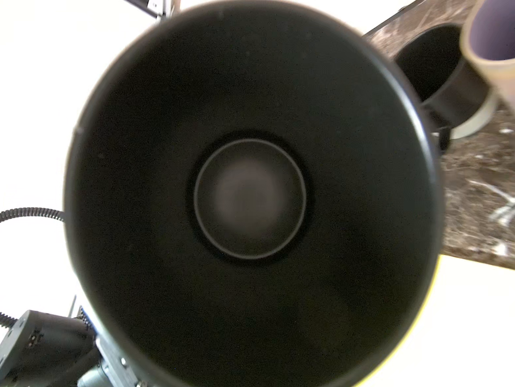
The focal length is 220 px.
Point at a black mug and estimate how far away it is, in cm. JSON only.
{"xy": [459, 99], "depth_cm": 22.3}
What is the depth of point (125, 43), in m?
0.616
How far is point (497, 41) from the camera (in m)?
0.197
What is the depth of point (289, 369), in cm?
6.2
